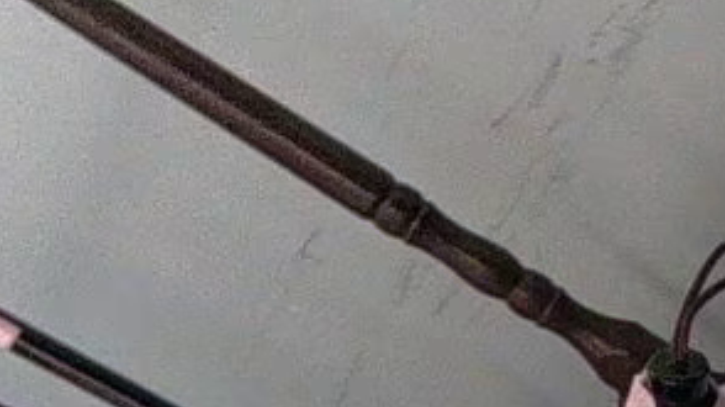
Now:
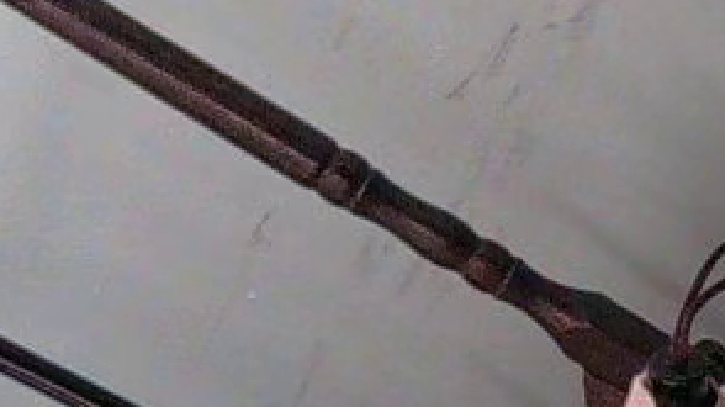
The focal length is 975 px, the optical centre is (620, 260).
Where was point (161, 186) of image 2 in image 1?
[214, 203]
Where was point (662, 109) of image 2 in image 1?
[696, 142]
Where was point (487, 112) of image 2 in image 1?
[528, 141]
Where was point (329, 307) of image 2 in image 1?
[369, 322]
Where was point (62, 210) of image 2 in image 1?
[119, 224]
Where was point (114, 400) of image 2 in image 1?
out of view
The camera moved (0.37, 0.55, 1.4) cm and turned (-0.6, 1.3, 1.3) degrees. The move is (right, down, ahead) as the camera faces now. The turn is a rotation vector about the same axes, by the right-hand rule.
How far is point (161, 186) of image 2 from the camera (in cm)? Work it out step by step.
Same point in image 1: (214, 203)
Lens distortion: small
Corrected for the turn = (214, 203) rotated by (0.6, -1.3, -1.3) degrees = (186, 202)
Shift in x = 186 − 161 = 25 px
Pixels from centre = 186 − 620 = -434 px
Depth = (focal length × move right − pixels from centre × move ahead) ÷ shift = (975 × 0.37 − (-434) × 1.4) ÷ 25 = (360.75 − (-607.6)) ÷ 25 = 968.35 ÷ 25 = 38.7 cm
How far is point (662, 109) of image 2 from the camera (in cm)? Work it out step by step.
Same point in image 1: (696, 142)
Lens distortion: small
Corrected for the turn = (696, 142) rotated by (0.6, -1.3, -1.3) degrees = (671, 130)
Shift in y = 130 − 109 = 21 px
Pixels from centre = 130 − 260 = -130 px
Depth = (focal length × move down − pixels from centre × move ahead) ÷ shift = (975 × 0.55 − (-130) × 1.4) ÷ 21 = (536.25 − (-182)) ÷ 21 = 718.25 ÷ 21 = 34.2 cm
